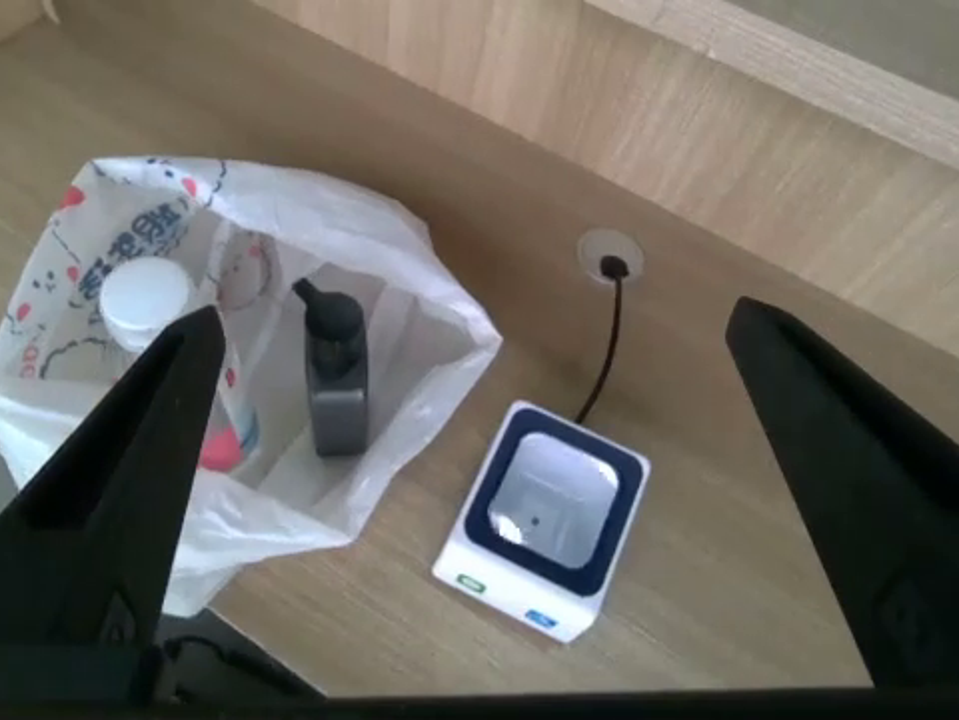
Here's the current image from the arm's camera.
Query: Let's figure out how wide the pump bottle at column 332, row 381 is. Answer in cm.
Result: The real width of the pump bottle at column 332, row 381 is roughly 3.4 cm.
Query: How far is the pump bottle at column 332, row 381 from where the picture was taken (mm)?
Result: Looking through the camera, the pump bottle at column 332, row 381 is about 360 mm away.
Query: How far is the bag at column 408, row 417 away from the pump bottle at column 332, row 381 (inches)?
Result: The direct distance between the bag at column 408, row 417 and the pump bottle at column 332, row 381 works out to 2.4 in.
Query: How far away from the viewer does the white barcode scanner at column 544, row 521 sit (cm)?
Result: The white barcode scanner at column 544, row 521 sits 37.1 cm from the camera.
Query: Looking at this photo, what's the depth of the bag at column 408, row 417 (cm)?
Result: The bag at column 408, row 417 is at a depth of 39.8 cm.
